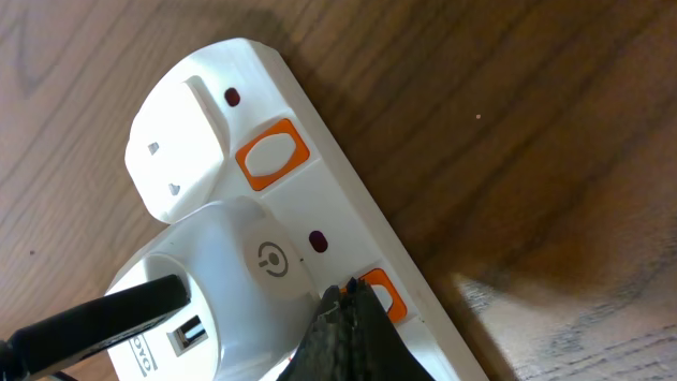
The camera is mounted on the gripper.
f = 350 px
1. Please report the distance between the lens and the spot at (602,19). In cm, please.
about 8.7 centimetres
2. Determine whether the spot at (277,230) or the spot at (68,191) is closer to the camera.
the spot at (277,230)
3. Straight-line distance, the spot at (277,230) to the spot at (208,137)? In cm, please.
about 4.2 centimetres
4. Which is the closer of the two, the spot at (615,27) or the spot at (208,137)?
the spot at (615,27)
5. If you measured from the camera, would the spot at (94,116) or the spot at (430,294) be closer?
the spot at (430,294)
